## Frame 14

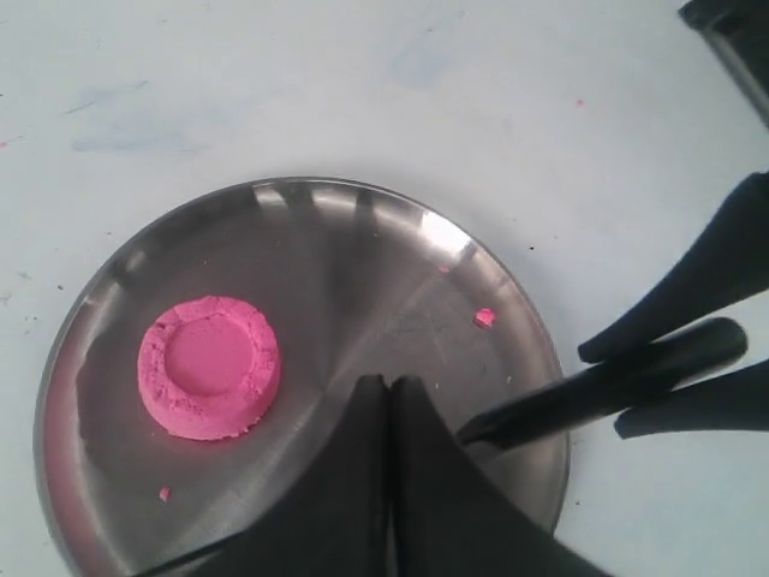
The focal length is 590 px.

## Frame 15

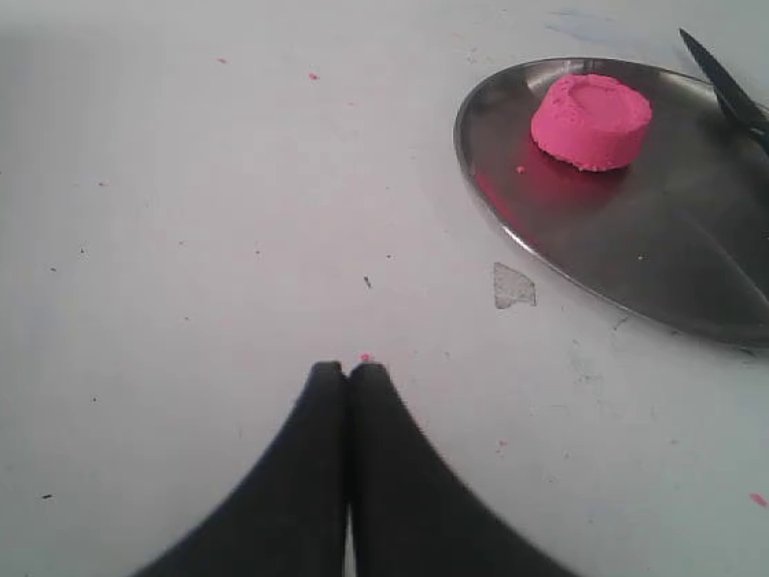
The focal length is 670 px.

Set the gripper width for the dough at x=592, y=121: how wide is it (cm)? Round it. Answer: 6
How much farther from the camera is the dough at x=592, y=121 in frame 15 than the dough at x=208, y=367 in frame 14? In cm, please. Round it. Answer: 12
